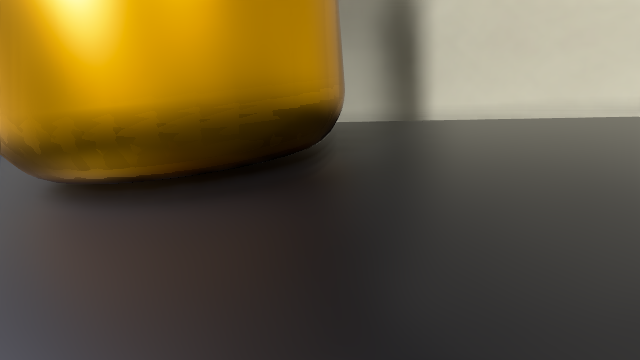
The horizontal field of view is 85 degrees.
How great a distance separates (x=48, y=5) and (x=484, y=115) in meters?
0.681

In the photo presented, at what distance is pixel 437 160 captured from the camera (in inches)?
14.21

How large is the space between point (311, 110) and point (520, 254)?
10.24 inches

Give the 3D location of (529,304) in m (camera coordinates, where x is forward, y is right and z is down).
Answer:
(0.125, 0.074, 0.044)

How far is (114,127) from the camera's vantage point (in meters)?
0.289

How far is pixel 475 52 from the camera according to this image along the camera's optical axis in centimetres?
67.7

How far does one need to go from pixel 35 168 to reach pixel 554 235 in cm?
41.9

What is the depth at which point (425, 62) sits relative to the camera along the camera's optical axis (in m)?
0.746

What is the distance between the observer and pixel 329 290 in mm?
146

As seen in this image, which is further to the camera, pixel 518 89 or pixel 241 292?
pixel 518 89

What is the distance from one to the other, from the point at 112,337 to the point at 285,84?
261 millimetres

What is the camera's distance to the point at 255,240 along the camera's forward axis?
204 millimetres

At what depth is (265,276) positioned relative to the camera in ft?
0.532

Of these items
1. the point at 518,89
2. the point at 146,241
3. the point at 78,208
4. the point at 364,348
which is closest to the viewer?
the point at 364,348

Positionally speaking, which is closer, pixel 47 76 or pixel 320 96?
pixel 47 76

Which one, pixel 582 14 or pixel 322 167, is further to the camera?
pixel 582 14

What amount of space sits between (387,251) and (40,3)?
1.013 ft

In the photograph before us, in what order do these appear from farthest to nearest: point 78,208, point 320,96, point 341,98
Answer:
1. point 341,98
2. point 320,96
3. point 78,208

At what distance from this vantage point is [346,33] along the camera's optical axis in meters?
0.855

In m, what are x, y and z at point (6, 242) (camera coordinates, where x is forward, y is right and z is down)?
(0.241, -0.215, 0.043)

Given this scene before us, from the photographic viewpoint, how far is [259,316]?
0.436ft

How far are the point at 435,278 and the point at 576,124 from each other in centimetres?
48.9

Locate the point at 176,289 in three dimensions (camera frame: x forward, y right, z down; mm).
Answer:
(158, -64, 49)
